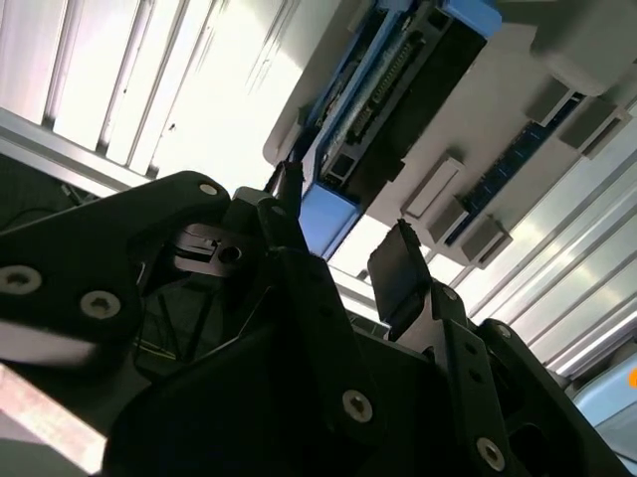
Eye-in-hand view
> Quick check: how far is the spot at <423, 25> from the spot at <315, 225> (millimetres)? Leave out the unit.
76
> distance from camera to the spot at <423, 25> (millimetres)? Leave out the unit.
120
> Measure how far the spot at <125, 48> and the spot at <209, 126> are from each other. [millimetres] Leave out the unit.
73
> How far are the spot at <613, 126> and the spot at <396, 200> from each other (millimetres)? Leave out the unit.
151
